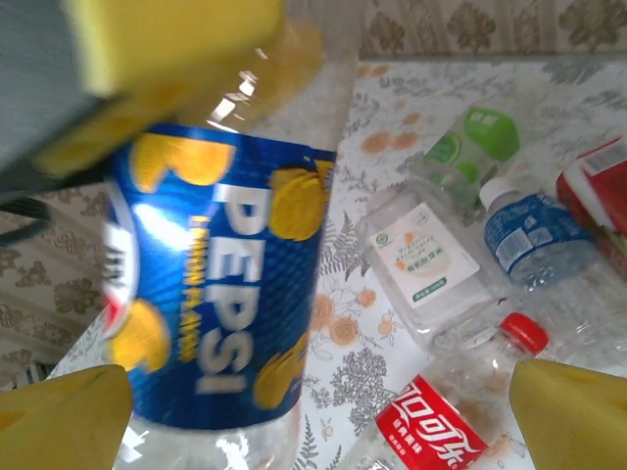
For pointing at the blue-and-yellow label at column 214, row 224, the required shift in the wrist image is up.
In the photo, the bottle at column 443, row 421 is found to the right of the gripper.
For the fingertips to be even with the red cap, the arm must advance 13.2 cm.
